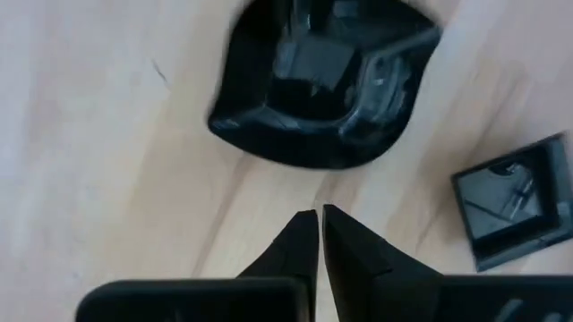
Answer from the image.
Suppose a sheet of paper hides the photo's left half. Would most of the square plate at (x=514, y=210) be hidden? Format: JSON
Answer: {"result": "no"}
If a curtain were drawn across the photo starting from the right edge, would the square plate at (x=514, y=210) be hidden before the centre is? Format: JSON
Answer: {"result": "yes"}
